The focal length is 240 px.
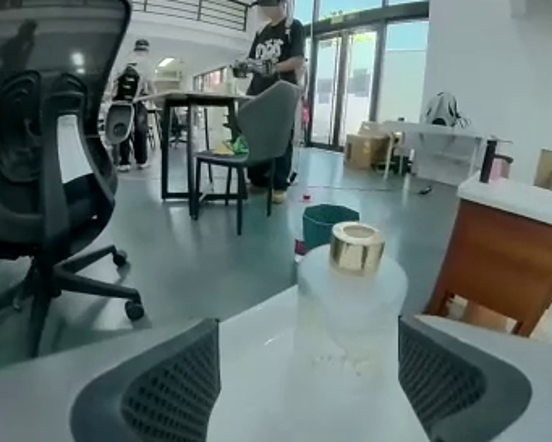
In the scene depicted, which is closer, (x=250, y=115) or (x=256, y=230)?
(x=250, y=115)

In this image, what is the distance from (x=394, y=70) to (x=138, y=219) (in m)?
3.858

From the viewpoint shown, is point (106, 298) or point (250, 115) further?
point (250, 115)

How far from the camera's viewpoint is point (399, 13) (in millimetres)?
2592

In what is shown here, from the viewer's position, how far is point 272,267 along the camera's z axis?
106.2 centimetres

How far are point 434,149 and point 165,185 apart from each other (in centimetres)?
287.2

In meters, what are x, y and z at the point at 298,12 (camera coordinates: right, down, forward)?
(0.319, -4.262, 3.965)

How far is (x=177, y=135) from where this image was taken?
4.171 m

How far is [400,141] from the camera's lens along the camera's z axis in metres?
2.905

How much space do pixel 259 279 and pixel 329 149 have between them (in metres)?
3.916

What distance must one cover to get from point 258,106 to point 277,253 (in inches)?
26.97

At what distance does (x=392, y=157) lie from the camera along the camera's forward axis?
10.014ft

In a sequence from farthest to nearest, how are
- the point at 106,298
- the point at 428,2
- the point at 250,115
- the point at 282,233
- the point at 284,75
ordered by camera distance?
1. the point at 428,2
2. the point at 284,75
3. the point at 282,233
4. the point at 250,115
5. the point at 106,298

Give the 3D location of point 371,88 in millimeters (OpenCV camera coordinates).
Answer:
(1520, -2185, 3432)

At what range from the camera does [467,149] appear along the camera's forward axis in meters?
2.104

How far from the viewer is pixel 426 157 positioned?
2703mm

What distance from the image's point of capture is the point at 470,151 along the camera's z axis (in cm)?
207.7
